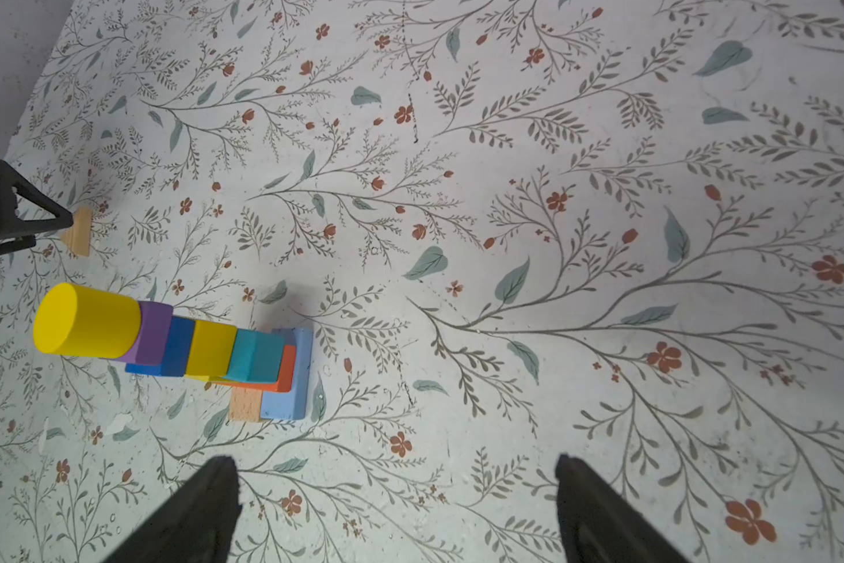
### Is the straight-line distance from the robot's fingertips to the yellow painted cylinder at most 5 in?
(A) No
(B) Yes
A

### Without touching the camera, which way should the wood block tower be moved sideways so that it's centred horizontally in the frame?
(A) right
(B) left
A

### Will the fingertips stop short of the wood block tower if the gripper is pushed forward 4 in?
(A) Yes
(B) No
A

